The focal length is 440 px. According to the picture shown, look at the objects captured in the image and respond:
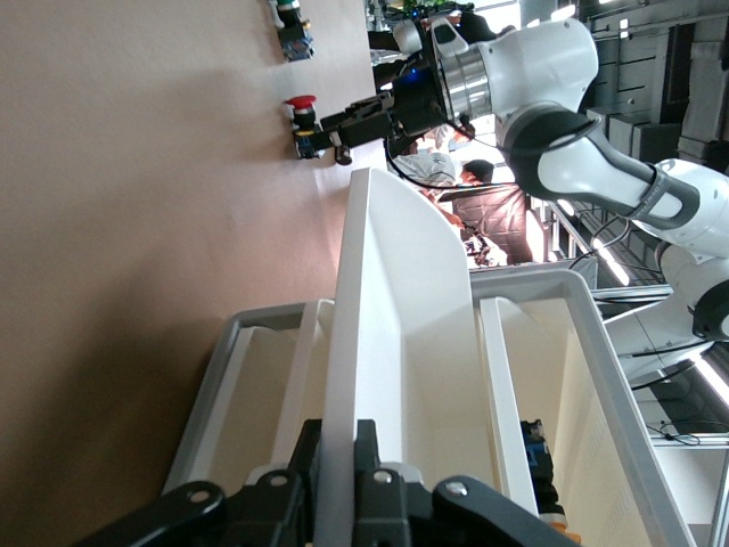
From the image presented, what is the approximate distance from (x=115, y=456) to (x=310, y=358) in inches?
5.02

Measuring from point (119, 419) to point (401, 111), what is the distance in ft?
1.343

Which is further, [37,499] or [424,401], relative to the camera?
[424,401]

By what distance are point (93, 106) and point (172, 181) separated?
0.243 ft

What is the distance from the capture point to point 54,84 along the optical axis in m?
0.233

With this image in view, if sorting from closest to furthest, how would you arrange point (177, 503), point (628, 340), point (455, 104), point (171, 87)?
point (177, 503) < point (171, 87) < point (455, 104) < point (628, 340)

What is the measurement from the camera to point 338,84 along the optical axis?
0.863 metres

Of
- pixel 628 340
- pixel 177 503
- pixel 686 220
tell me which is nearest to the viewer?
pixel 177 503

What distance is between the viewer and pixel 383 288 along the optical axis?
0.291m

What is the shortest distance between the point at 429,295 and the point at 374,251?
2.55 inches

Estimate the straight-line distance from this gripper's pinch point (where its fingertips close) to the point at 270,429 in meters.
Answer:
0.213

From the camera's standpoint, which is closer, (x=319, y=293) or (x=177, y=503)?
(x=177, y=503)

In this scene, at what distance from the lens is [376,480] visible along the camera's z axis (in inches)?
4.58

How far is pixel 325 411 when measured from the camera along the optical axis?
15.3 centimetres

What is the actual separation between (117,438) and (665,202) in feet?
1.877

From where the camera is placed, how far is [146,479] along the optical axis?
0.269 m

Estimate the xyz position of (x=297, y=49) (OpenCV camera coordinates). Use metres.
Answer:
(-0.092, -0.299, 0.573)

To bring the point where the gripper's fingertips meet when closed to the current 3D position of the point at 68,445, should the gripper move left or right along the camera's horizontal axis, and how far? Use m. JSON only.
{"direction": "left", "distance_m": 0.141}

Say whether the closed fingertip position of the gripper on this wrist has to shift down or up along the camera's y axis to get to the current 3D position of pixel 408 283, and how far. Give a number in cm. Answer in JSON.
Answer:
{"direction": "up", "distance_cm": 5.9}

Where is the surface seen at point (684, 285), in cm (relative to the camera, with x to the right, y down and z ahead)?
(47.0, 1.0, 65.1)

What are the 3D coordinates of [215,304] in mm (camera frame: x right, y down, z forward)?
(-126, 22, 364)

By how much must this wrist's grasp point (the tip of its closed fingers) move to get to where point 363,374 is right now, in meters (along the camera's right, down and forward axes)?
(0.008, -0.015, 0.054)

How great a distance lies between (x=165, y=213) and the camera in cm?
31.3

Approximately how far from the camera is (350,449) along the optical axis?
14.2 cm

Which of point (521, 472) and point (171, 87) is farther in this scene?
point (171, 87)

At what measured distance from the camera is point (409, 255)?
0.965ft

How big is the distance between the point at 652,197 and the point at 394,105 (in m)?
0.305
